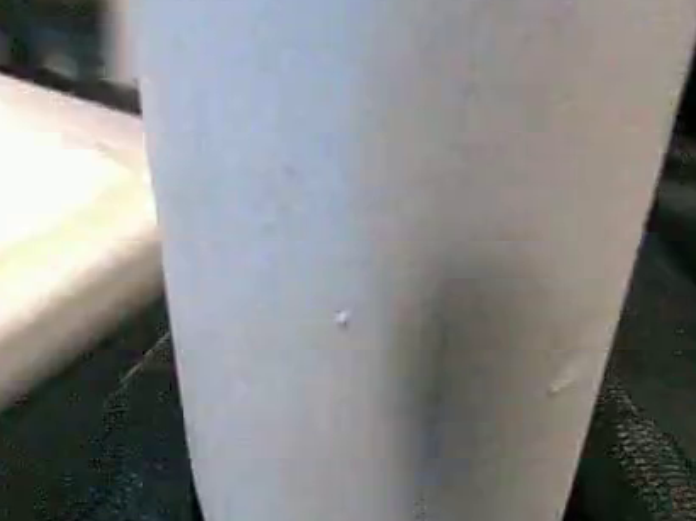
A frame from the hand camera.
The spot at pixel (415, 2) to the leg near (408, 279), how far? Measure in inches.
0.8 in.
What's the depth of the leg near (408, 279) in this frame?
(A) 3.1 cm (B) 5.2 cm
(B) 5.2 cm
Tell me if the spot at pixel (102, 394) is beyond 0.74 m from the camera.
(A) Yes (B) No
(B) No
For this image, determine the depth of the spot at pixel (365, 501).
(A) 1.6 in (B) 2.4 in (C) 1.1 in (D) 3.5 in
(B) 2.4 in
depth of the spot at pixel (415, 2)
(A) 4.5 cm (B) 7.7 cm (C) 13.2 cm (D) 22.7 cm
(A) 4.5 cm
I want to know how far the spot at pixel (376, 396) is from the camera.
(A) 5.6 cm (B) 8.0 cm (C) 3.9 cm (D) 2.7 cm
(A) 5.6 cm
